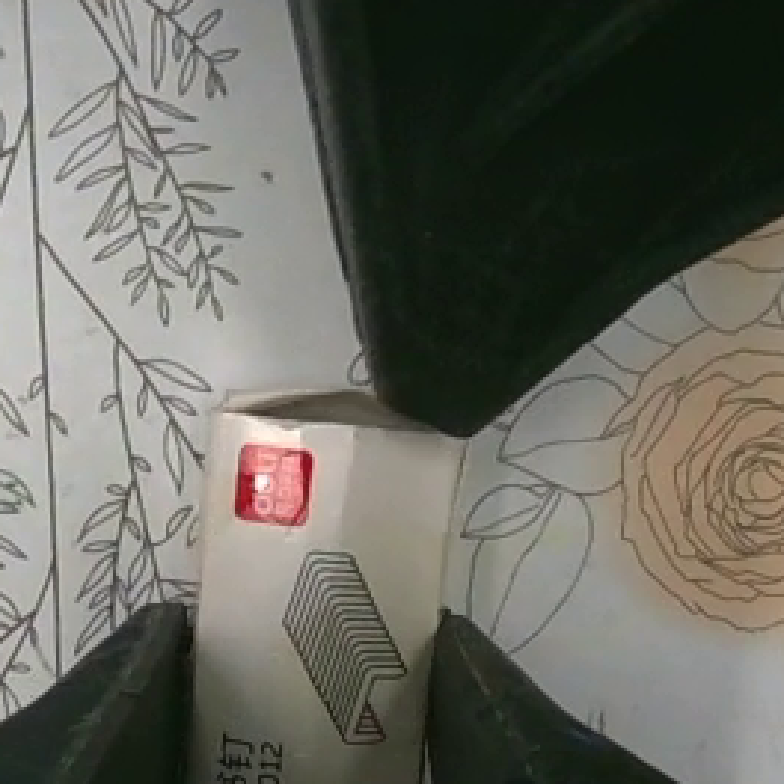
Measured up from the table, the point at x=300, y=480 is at 2.1 cm.
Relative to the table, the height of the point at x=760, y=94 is 5.9 cm.
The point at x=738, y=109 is 5.8 cm above the table.
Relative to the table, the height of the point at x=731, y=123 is 5.7 cm.
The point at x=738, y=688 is 0.0 cm above the table.
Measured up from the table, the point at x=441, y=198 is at 5.5 cm.
